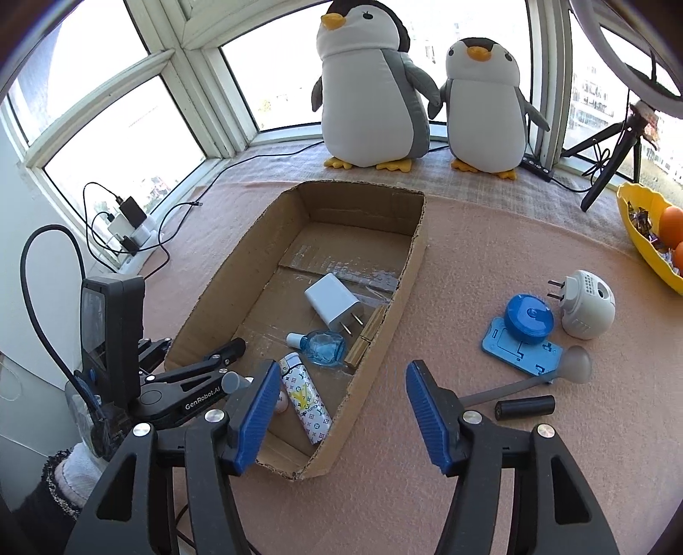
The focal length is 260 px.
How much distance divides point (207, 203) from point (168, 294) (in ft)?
0.745

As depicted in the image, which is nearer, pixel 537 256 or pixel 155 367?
pixel 155 367

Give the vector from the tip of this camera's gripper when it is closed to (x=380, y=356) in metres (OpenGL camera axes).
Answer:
(0.027, -0.009, -0.068)

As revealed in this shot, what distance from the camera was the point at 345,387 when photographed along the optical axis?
0.686ft

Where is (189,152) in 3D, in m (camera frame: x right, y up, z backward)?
(-0.407, 0.382, -0.534)

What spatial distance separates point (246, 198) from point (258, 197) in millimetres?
31

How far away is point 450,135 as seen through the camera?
31.2 cm

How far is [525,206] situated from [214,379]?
40.0 centimetres

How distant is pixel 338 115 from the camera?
0.332 m

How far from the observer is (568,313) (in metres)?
0.172

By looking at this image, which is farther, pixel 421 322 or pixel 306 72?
pixel 306 72

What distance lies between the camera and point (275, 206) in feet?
0.940

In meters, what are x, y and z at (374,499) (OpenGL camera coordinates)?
(0.024, -0.157, -0.159)

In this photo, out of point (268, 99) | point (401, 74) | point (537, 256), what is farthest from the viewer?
point (268, 99)

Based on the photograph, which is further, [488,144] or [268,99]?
[268,99]

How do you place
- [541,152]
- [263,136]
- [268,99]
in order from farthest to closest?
[263,136]
[268,99]
[541,152]

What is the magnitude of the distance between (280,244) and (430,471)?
28.1 centimetres

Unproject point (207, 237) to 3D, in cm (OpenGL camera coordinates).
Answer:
(-23.1, 10.0, -39.9)

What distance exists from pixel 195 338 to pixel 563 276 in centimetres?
39.1

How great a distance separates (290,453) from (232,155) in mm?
699

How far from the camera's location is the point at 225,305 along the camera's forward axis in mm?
255

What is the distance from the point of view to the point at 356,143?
14.09 inches

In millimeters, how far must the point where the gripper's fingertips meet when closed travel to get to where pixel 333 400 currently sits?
91

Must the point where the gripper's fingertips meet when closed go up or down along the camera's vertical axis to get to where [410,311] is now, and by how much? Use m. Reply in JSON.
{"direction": "up", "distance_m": 0.022}

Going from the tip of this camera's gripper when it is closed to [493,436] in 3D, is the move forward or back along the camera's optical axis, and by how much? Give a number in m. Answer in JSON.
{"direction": "back", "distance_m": 0.068}

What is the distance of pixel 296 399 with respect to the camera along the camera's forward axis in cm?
20.2

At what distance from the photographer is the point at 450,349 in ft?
0.693
